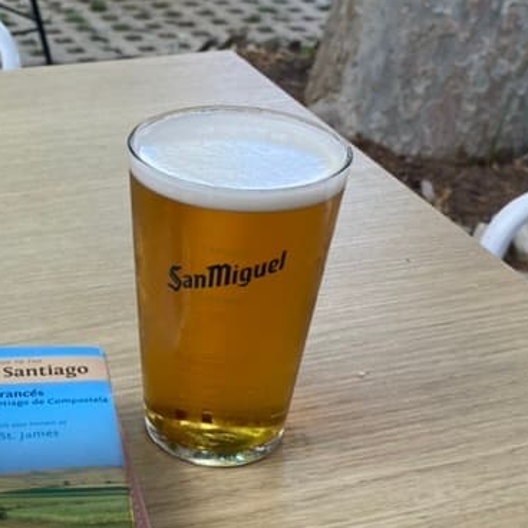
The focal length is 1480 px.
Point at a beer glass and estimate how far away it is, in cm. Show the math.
Position in the image: (228, 270)
Opposite edges: (208, 464), (244, 108)
Size in the image = √((244 - 208)² + (464 - 108)²) = 358 px
Real size ≈ 14.4 cm
Depth = focal length · real size / size in the image = 1480 · 14.4 / 358 = 59.5 cm
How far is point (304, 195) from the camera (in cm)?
56.9
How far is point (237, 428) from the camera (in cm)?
62.3
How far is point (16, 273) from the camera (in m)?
0.78
